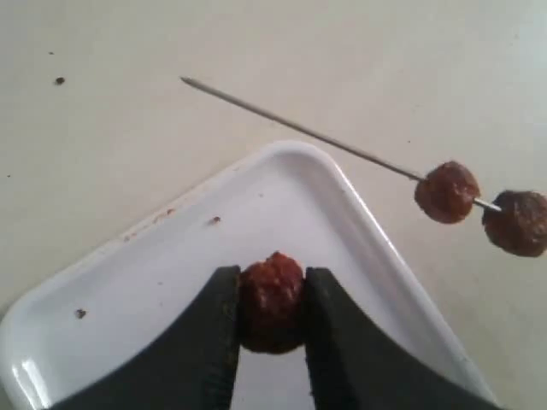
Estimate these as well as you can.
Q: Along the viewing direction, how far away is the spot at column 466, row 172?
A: 9.2 inches
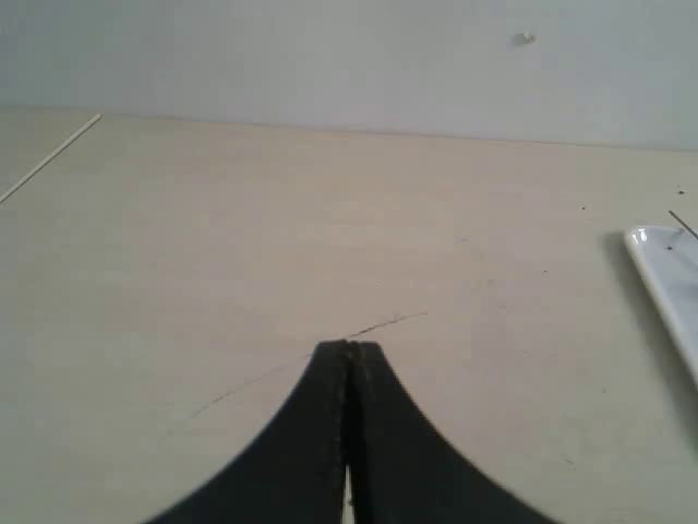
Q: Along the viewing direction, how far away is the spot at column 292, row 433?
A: 3.1 inches
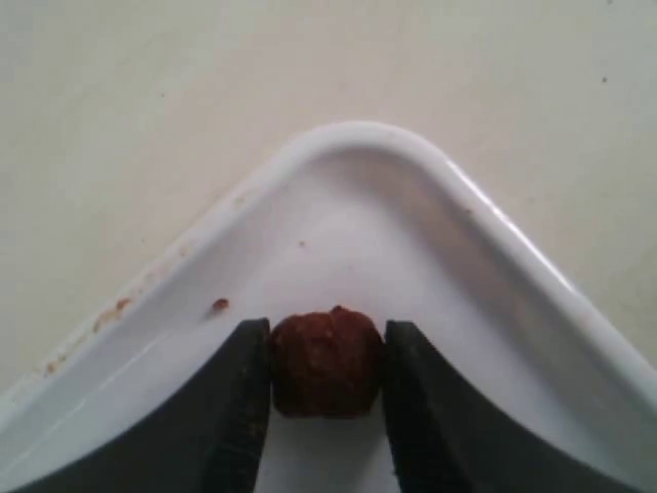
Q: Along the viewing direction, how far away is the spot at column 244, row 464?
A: 3.7 inches
